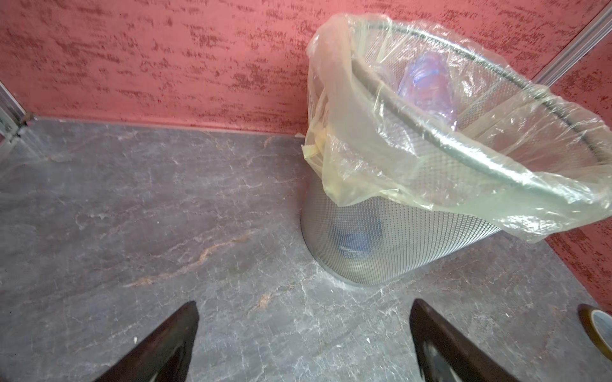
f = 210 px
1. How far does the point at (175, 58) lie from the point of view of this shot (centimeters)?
39.1 centimeters
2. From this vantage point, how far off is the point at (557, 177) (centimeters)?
13.3 centimeters
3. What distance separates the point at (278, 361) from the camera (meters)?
0.279 meters
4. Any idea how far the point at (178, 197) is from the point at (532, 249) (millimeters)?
795 millimeters
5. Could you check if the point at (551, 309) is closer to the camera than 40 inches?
yes
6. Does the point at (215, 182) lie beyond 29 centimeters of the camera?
yes
